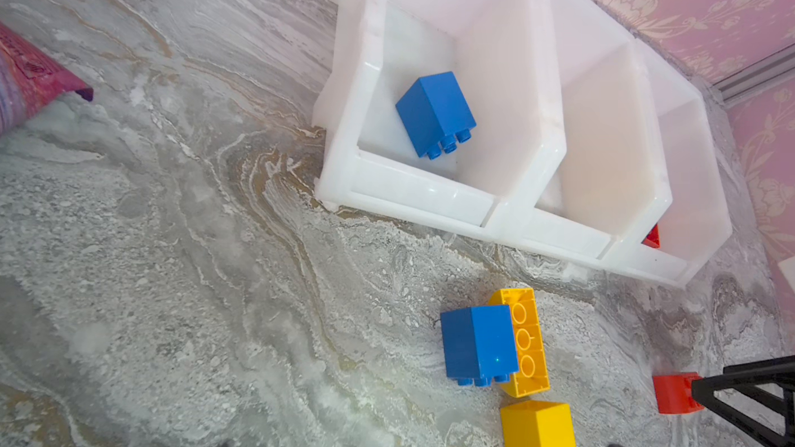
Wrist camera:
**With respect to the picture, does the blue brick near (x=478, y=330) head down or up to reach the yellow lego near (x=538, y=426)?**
down

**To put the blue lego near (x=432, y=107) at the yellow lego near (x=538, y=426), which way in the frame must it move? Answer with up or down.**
down

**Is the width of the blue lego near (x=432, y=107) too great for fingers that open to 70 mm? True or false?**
False.

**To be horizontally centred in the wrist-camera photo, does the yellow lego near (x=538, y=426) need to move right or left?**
left

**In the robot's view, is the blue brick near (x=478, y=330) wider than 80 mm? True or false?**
False.

